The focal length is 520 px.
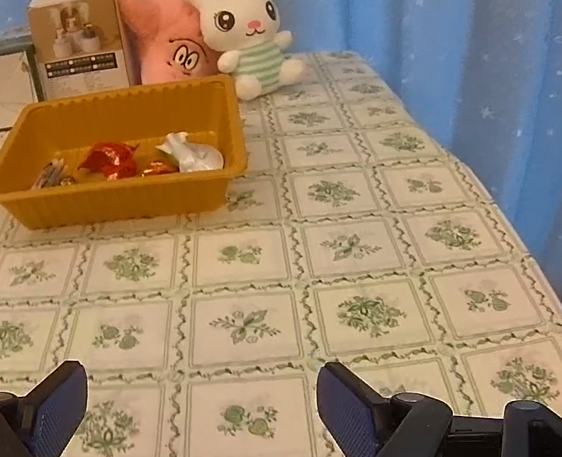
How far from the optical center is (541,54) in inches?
34.36

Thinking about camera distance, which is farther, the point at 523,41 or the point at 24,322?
the point at 523,41

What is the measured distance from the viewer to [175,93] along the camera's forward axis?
2.066 feet

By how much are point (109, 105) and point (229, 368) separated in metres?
0.398

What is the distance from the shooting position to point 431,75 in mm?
991

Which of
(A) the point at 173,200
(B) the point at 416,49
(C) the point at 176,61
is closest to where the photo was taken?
(A) the point at 173,200

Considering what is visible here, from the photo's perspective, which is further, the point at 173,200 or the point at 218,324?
the point at 173,200

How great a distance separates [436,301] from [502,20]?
0.686 m

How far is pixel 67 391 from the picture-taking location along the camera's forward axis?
4.19 inches

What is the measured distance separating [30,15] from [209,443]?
64.1cm

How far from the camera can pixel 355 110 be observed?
0.705m

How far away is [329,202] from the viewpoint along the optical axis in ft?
1.775

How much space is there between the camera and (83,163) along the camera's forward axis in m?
0.579

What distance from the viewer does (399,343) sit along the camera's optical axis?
0.390 meters

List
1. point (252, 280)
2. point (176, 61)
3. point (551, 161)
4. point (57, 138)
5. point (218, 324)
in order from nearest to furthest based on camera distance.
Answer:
point (218, 324) < point (252, 280) < point (57, 138) < point (176, 61) < point (551, 161)

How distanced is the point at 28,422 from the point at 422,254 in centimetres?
42.5

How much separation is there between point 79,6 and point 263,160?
1.163ft

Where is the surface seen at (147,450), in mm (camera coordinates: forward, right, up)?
(320, -85, -147)

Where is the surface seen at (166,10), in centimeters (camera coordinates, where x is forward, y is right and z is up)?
(71.8, -15.8, 32.0)

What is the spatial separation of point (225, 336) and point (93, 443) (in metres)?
0.130

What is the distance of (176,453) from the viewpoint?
31.9 centimetres

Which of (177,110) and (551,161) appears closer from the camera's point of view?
(177,110)

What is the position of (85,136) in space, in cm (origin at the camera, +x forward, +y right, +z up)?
(63.9, -24.7, 12.0)
